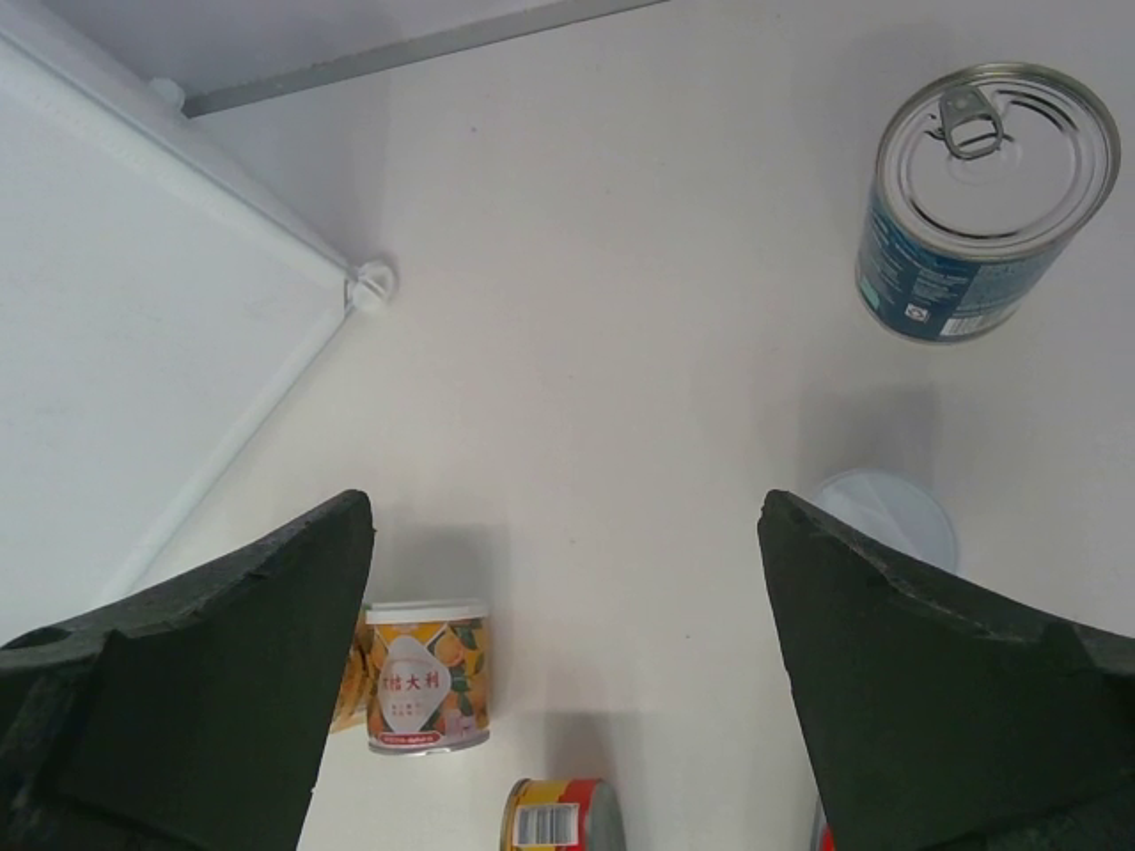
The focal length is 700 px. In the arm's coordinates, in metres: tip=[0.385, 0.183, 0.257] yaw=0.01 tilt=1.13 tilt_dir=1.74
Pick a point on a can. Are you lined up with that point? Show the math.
Can: at (999, 158)
Going straight down, the gripper lands at: (707, 547)
Gap right in the picture ≈ 0.135 m
Gap up in the picture ≈ 0.149 m
Picture right, in the arm's axes = (cos(yaw), sin(yaw)) = (cos(0.01), sin(0.01)) = (1.000, 0.010)
Picture up, in the arm's axes = (-sin(yaw), cos(yaw)) = (-0.010, 1.000)
Move = gap right × picture right + gap up × picture up = 0.135 × (1.000, 0.010) + 0.149 × (-0.010, 1.000) = (0.134, 0.150) m
Target = tip + move = (0.385, 0.183) + (0.134, 0.150) = (0.519, 0.333) m
Distance to move = √(0.134² + 0.150²) = 0.201 m
Lined up (within 0.02 m)? 0.201 ≥ 0.02, so no
